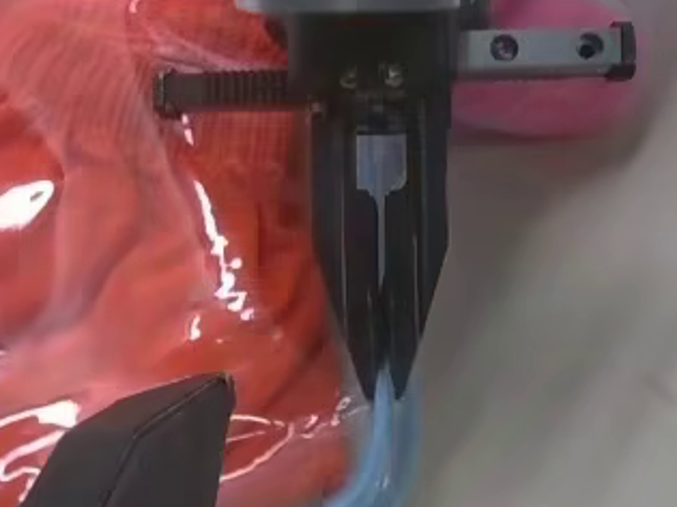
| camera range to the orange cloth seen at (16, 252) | 23.6 centimetres |
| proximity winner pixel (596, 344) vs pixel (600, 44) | pixel (600, 44) |
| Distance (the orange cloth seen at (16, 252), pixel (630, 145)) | 20.0 centimetres |
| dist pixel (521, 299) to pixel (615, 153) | 7.0 centimetres |
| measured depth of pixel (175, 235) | 23.2 centimetres |
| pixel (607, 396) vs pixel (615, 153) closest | pixel (607, 396) |
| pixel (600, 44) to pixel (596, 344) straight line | 9.3 centimetres |
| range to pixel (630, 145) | 29.4 centimetres |
